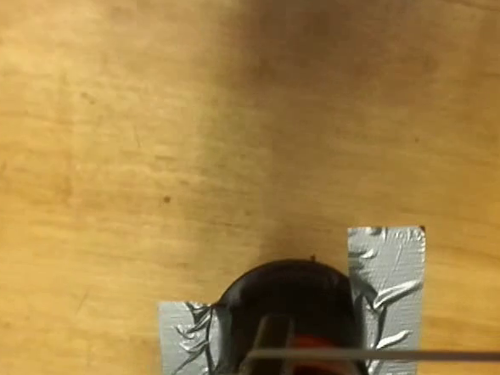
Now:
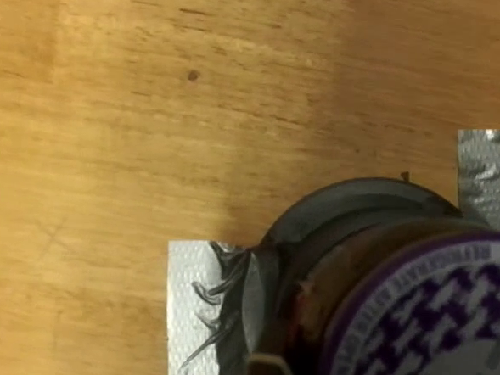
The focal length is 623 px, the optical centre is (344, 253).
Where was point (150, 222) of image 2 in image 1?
[145, 291]
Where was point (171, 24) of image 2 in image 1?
[149, 166]
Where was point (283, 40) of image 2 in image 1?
[227, 175]
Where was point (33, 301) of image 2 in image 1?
[72, 340]
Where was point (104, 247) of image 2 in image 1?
[116, 306]
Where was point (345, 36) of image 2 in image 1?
[269, 171]
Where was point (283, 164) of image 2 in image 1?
[231, 252]
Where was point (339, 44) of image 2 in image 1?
[265, 176]
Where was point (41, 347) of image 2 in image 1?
[80, 366]
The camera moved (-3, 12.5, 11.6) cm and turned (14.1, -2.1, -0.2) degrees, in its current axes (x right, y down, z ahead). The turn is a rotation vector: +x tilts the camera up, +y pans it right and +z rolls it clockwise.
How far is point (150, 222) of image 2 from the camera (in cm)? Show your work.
Same point in image 1: (145, 291)
Lens distortion: small
Corrected for the turn = (145, 291) rotated by (-14.1, 2.1, 0.2) degrees = (161, 448)
Disparity in y = 448 − 222 = 226 px
Pixels from centre = 448 − 253 = 195 px
Depth = (focal length × move down − pixels from centre × move ahead) / disparity = (623 × 12.5 − 195 × 11.6) / 226 = (7787.5 − 2262) / 226 = 5525.5 / 226 = 24.4 cm
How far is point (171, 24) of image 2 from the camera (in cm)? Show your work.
Same point in image 1: (149, 166)
Lens distortion: small
Corrected for the turn = (149, 166) rotated by (-14.1, 2.1, 0.2) degrees = (175, 320)
Disparity in y = 320 − 24 = 296 px
Pixels from centre = 320 − 253 = 67 px
Depth = (focal length × move down − pixels from centre × move ahead) / disparity = (623 × 12.5 − 67 × 11.6) / 296 = (7787.5 − 777.2) / 296 = 7010.3 / 296 = 23.7 cm
